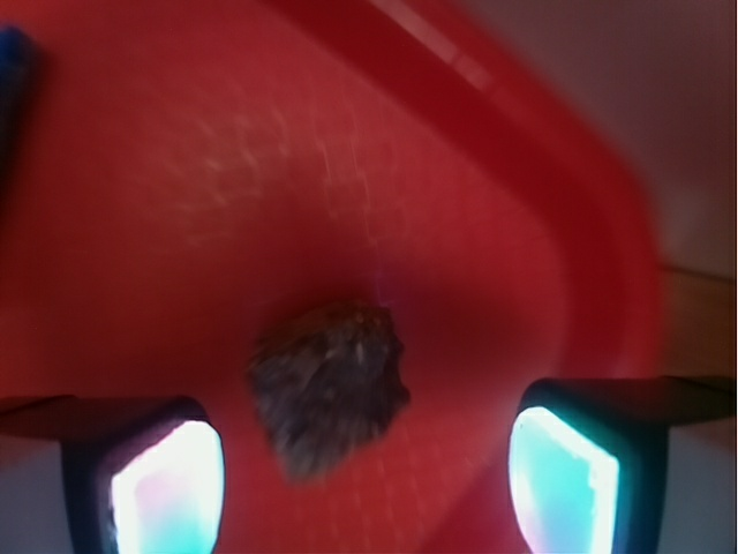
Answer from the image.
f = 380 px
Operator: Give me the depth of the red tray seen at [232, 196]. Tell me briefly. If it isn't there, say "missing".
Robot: The depth is 89 mm.
